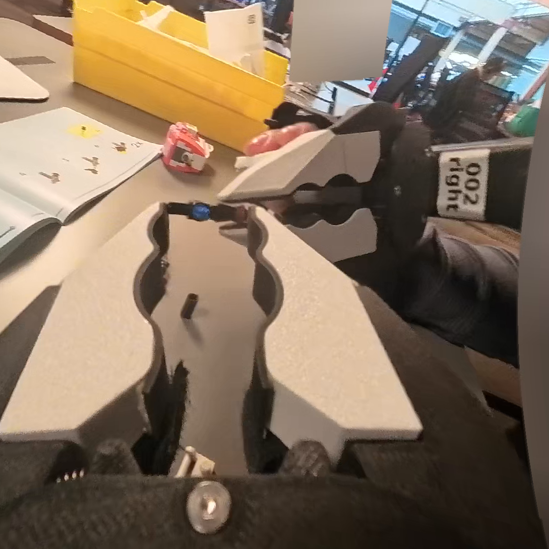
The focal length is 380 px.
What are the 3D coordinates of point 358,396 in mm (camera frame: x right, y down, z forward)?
(14, 22, 74)

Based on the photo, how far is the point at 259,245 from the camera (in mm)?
124

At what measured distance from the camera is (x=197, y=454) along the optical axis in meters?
0.173

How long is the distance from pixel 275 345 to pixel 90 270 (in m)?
0.051

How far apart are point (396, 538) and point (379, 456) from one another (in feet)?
0.044

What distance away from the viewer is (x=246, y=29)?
1.832 ft

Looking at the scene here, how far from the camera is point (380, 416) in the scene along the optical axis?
7.1 centimetres

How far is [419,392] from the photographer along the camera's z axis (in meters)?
0.077

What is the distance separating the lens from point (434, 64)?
5.210 meters

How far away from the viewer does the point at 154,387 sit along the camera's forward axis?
0.069m

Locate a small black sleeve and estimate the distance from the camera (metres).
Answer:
(190, 306), 0.229 metres

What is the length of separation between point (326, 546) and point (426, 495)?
0.063 ft

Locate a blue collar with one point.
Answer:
(197, 211)

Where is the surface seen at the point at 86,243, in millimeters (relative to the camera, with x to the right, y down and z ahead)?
(-131, -21, 242)

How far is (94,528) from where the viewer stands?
0.047 meters
